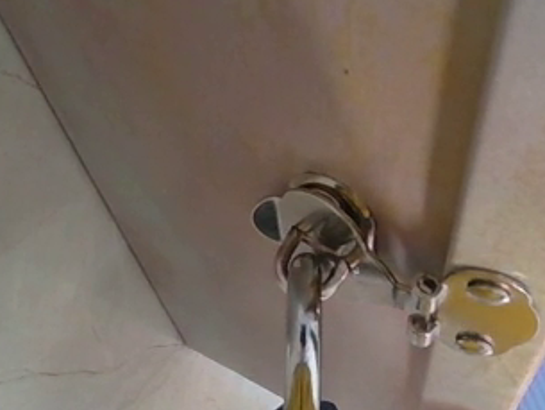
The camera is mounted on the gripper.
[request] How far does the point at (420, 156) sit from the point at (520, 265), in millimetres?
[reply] 19 mm
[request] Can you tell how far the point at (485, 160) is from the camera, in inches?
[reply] 2.8 in
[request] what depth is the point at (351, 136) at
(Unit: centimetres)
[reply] 8.1 cm
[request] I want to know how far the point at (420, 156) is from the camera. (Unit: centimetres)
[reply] 7.7 cm
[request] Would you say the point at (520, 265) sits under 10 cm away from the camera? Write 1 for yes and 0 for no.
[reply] 1
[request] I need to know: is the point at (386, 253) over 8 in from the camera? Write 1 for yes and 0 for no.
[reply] 0
